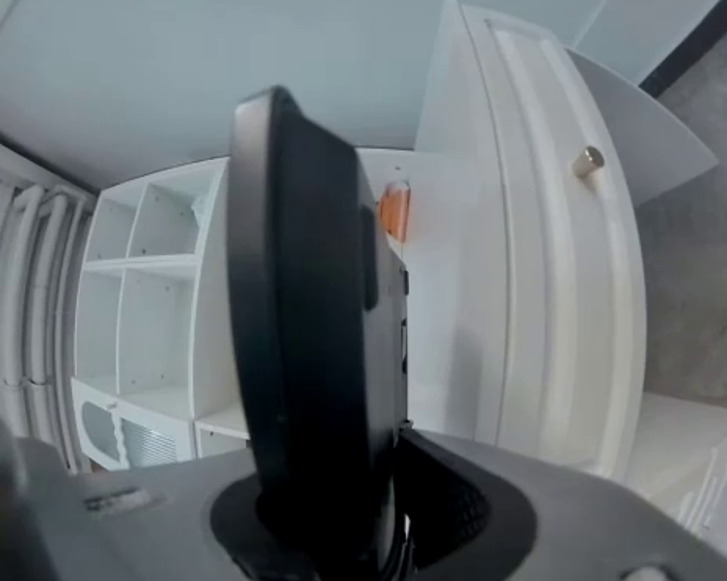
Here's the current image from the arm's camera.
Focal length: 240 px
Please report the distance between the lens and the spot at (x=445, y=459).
0.067 m
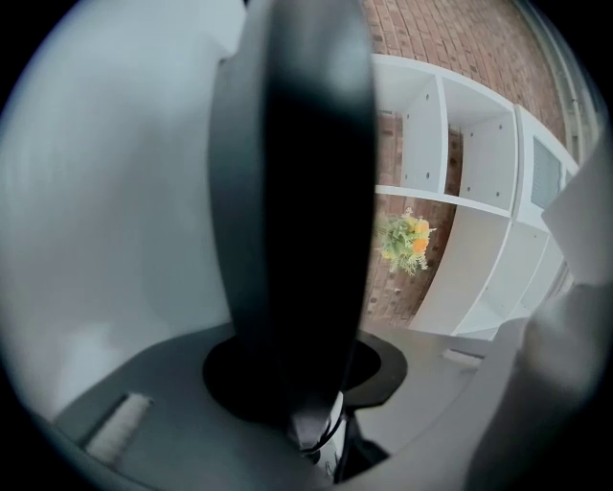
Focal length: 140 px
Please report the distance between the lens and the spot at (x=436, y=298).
0.475 m
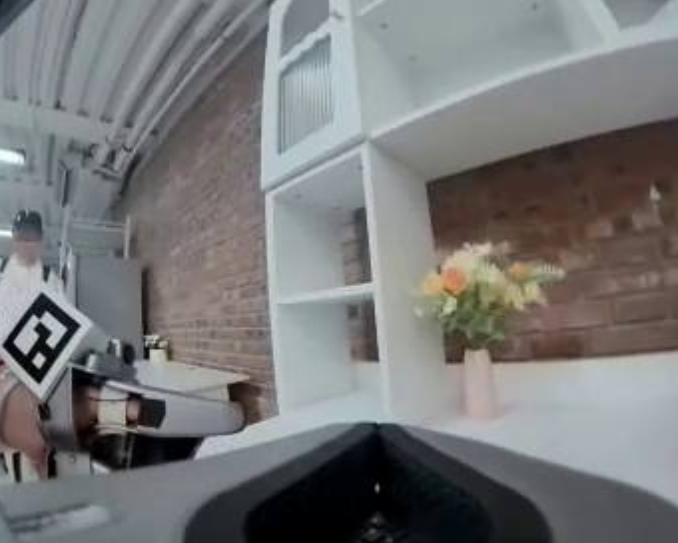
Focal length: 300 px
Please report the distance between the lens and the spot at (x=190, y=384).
1.101 m
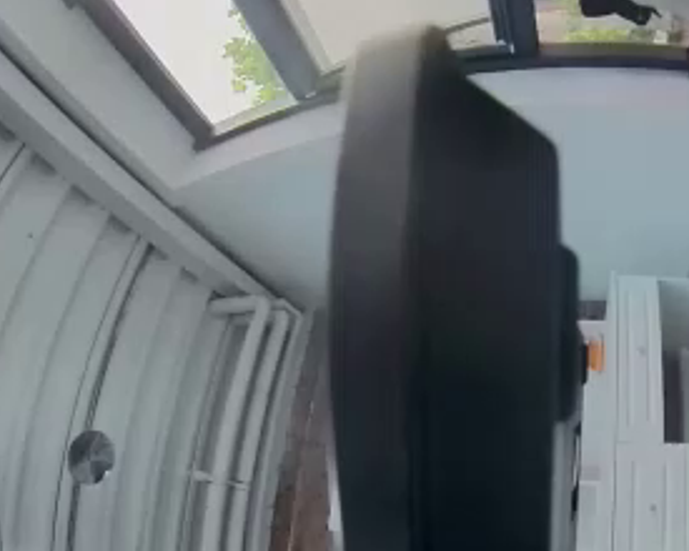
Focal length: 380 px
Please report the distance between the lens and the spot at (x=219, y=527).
1.748 m
